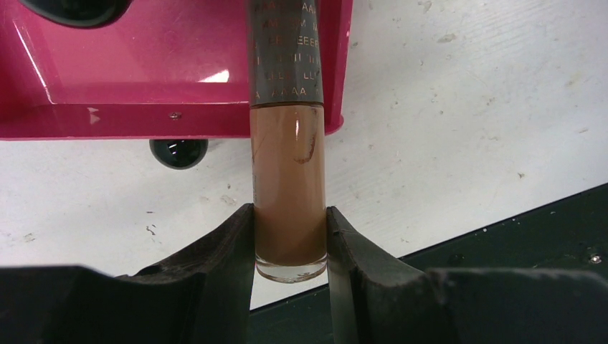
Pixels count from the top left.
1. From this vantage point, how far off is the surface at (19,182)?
I'd estimate 19.8 cm.
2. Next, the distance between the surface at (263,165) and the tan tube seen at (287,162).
~1.0 cm
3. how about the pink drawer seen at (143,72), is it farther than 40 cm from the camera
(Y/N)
N.
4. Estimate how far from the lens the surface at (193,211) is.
Roughly 22.1 cm.
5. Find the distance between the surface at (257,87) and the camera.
Its depth is about 12.1 cm.
